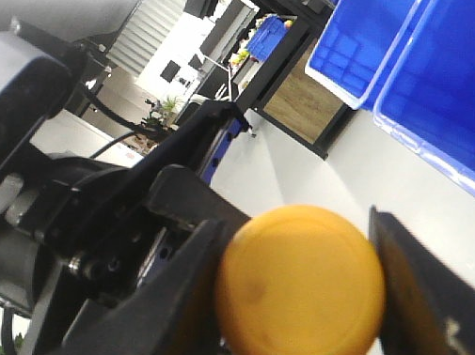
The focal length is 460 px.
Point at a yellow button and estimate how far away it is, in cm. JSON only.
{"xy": [299, 293], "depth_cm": 9.9}
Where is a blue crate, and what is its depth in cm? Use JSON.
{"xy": [448, 101], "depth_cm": 54.7}
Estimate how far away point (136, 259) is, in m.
0.187
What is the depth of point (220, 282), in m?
0.098
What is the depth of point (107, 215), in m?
0.182
